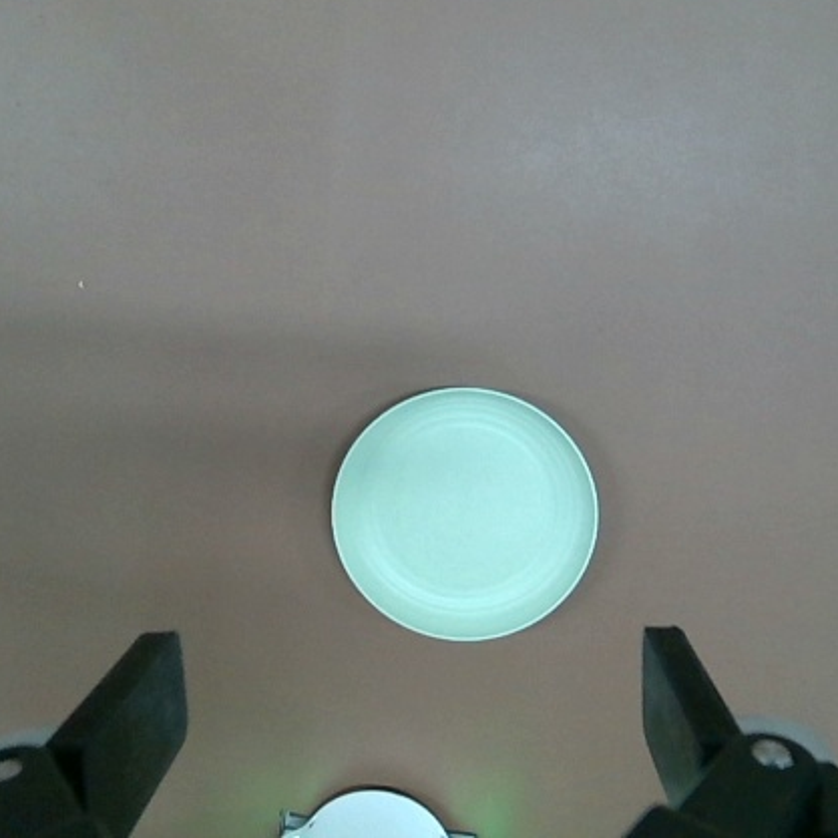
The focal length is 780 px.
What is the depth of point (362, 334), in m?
0.648
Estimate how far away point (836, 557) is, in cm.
66.7
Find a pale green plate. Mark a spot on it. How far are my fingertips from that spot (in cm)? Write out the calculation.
Where the fingertips would meet: pixel (413, 642), depth ≈ 16.4 cm
Pale green plate: pixel (467, 501), depth ≈ 66.5 cm
Forward = object depth − fingertip depth = 66.5 − 16.4 = 50.1 cm
Right of the fingertips ≈ 1.3 cm
Down from the fingertips ≈ 6.2 cm
Distance = √(forward² + right² + down²) = √(50.1² + 1.3² + 6.2²) = 50.5 cm
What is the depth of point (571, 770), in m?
0.713
